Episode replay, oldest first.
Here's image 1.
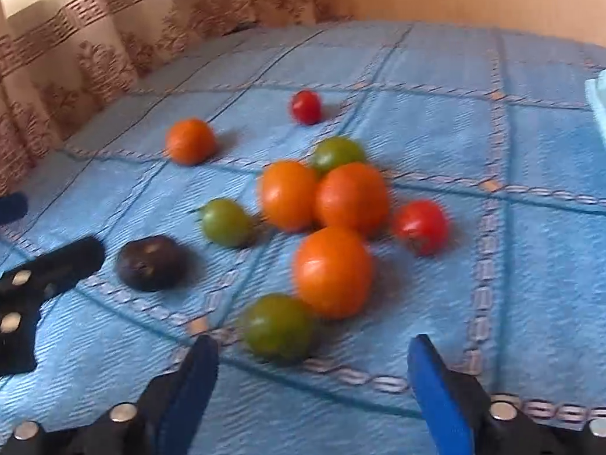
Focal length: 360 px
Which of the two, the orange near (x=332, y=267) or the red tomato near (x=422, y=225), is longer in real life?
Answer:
orange
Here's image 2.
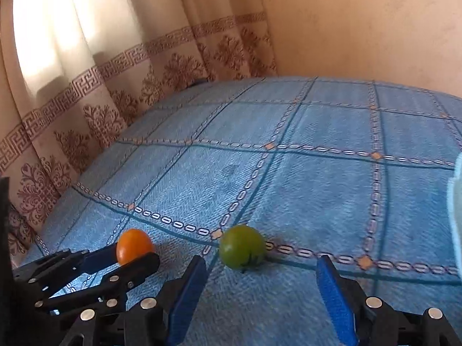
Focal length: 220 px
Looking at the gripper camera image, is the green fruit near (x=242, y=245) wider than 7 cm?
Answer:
No.
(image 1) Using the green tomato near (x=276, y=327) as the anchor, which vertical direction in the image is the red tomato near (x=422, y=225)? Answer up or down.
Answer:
up
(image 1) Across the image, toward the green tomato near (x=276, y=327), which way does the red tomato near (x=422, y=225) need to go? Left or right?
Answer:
left
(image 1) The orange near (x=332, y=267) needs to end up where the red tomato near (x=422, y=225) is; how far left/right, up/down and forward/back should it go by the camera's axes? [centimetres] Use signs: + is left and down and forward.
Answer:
(-4.5, -1.9, +2.0)
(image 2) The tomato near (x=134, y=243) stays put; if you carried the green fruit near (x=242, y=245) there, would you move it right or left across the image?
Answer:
left
